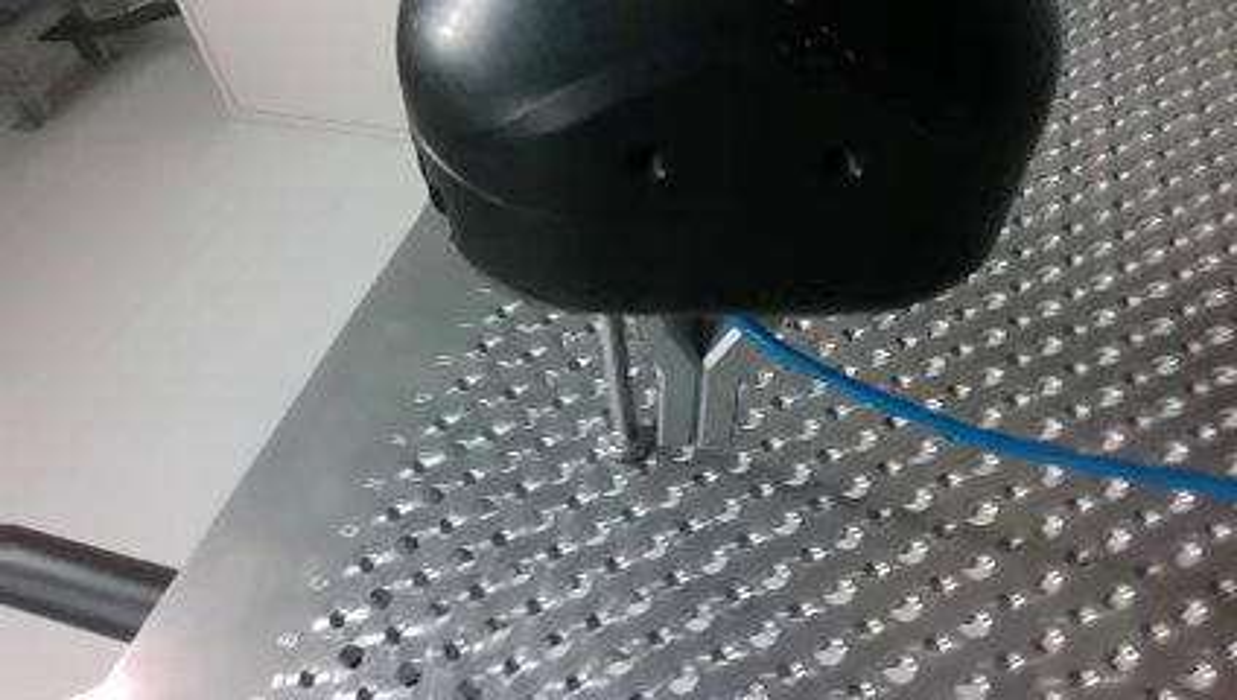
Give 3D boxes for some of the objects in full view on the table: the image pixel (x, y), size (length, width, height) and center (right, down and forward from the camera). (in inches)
1. silver metal bolt: [628, 441], [0.6, 0.4, 2.5], [0.1, 0.6, 11.6] in

